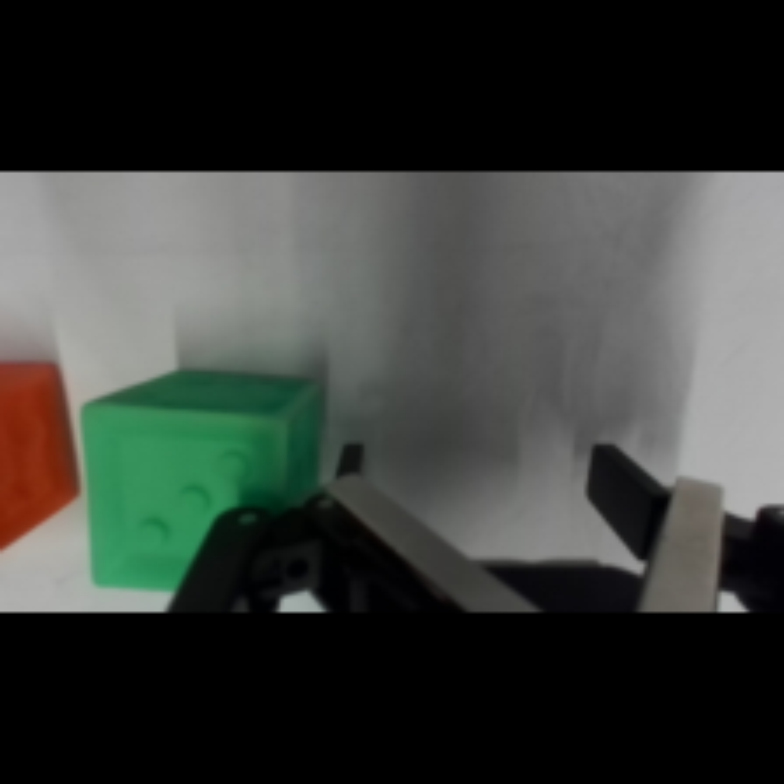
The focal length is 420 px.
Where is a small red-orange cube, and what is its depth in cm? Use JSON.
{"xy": [36, 446], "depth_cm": 13.8}
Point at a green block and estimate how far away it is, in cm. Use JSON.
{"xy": [166, 456], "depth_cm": 11.1}
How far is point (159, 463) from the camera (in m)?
0.111
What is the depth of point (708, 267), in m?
0.149
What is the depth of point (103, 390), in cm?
14.9
